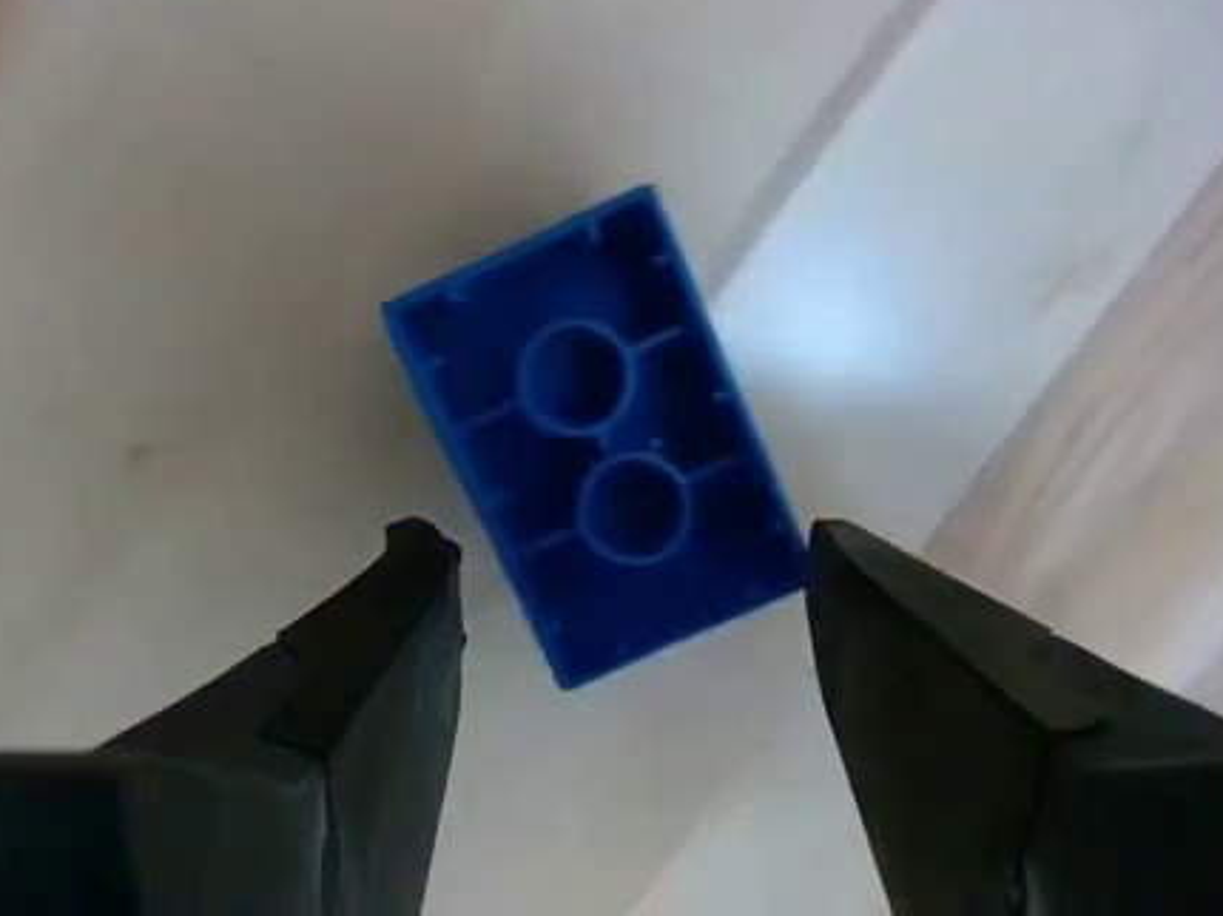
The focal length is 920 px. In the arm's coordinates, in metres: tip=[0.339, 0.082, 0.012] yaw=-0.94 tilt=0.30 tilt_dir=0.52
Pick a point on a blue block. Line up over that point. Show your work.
Blue block: at (561, 357)
Going straight down, the gripper lands at: (626, 565)
Error right in the picture ≈ -0.008 m
Error up in the picture ≈ 0.024 m
Picture right, in the arm's axes = (cos(yaw), sin(yaw)) = (cos(-0.94), sin(-0.94)) = (0.590, -0.808)
Picture up, in the arm's axes = (-sin(yaw), cos(yaw)) = (0.808, 0.590)
Move = error right * picture right + error up * picture up = -0.008 * (0.590, -0.808) + 0.024 * (0.808, 0.590) = (0.015, 0.021) m
Goal = tip + move = (0.339, 0.082) + (0.015, 0.021) = (0.354, 0.103) m
Distance to move = sqrt(0.015^2 + 0.021^2) = 0.026 m
Lined up before the move (within 0.02 m)? 0.026 >= 0.02, so no
